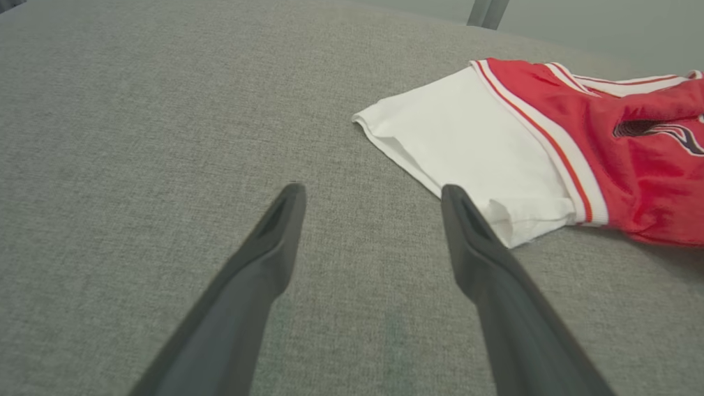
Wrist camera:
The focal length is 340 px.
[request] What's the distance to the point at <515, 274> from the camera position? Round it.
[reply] 7 cm
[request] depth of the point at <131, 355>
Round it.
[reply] 13 cm
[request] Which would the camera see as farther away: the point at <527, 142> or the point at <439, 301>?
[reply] The point at <527, 142>
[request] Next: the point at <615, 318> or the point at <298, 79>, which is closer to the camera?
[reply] The point at <615, 318>
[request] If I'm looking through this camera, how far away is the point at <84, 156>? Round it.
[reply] 17 cm
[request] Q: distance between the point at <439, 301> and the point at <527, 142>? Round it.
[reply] 13 cm
